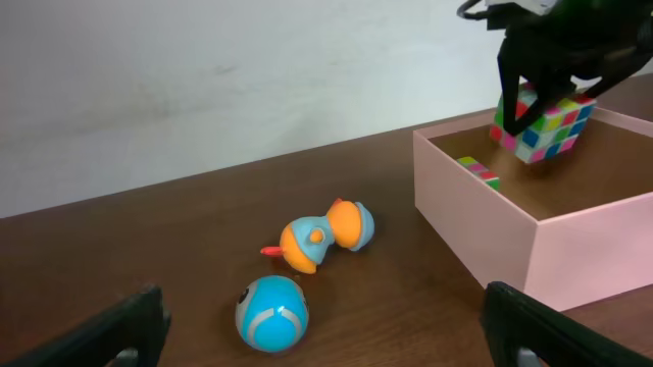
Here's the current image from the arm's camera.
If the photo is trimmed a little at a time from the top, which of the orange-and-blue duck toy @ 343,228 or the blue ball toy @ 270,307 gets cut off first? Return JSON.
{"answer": "the orange-and-blue duck toy"}
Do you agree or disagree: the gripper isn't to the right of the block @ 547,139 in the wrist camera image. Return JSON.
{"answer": "agree"}
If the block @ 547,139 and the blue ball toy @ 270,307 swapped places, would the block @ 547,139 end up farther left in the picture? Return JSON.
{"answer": "yes"}
